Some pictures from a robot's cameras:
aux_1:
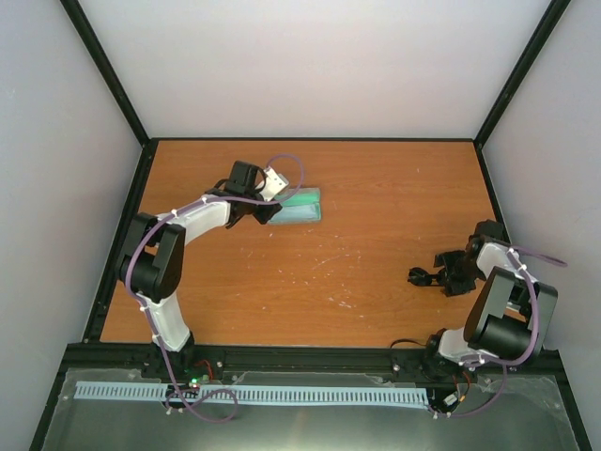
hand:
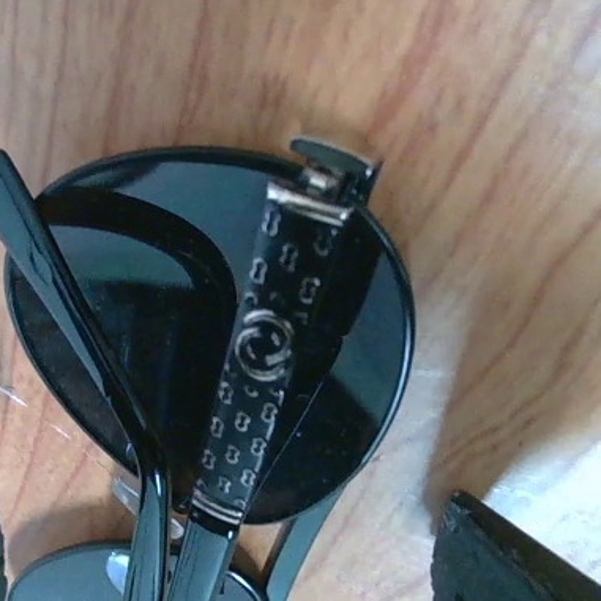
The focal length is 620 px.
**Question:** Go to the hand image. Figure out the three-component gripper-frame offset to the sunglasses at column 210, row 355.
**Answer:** 0.1 cm left, 2.9 cm up, 0.0 cm forward

